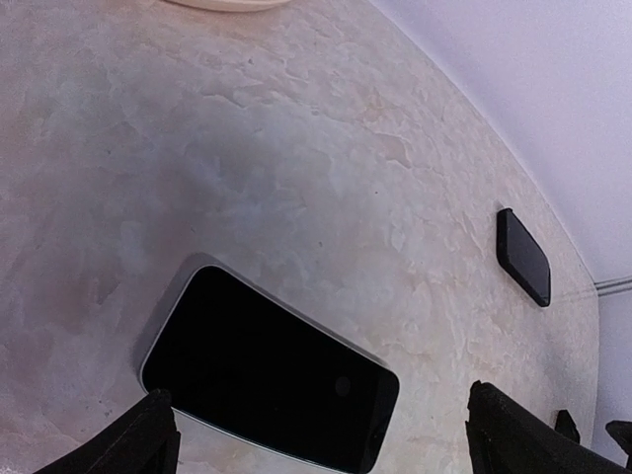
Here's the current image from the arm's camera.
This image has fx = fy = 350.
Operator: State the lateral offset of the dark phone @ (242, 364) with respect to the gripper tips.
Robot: The left-right offset of the dark phone @ (242, 364) with respect to the end effector is 1.5in to the left.
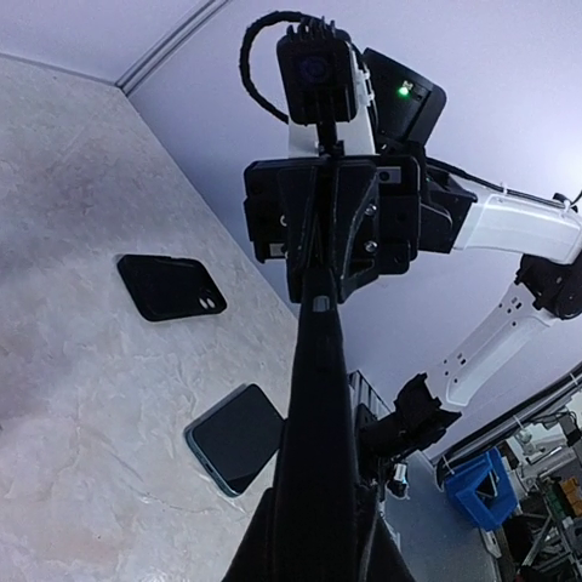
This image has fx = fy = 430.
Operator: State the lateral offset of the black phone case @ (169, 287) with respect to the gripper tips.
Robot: The left-right offset of the black phone case @ (169, 287) with respect to the end effector is 5.9in to the left.
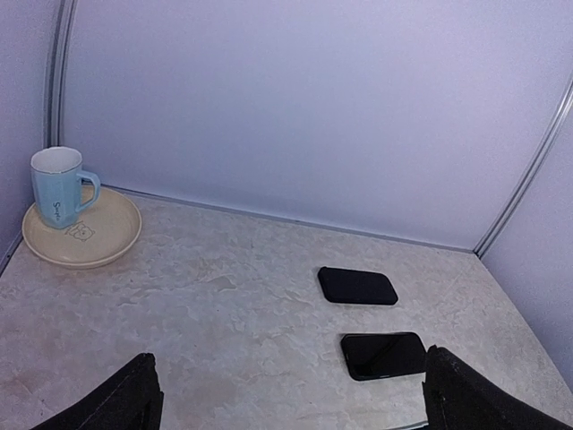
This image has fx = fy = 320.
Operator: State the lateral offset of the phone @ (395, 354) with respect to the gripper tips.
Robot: The left-right offset of the phone @ (395, 354) with respect to the end effector is 6.5in to the right.
